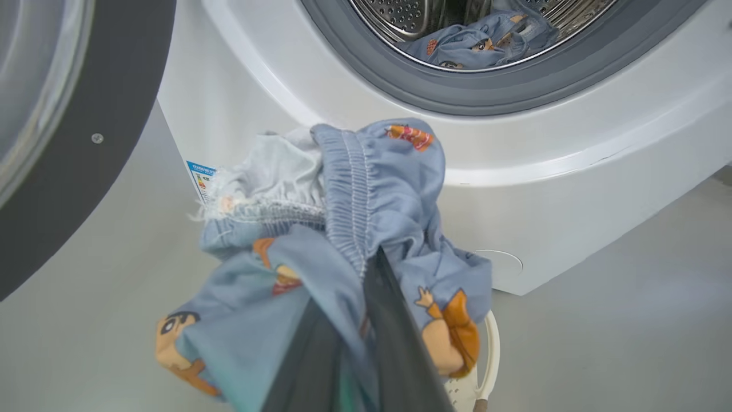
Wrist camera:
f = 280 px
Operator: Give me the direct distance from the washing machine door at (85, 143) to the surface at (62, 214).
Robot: 5.0 cm
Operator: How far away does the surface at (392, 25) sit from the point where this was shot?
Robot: 56.3 cm
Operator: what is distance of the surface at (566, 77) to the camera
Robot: 24.0 cm
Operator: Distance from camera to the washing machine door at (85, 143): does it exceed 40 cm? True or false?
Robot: false
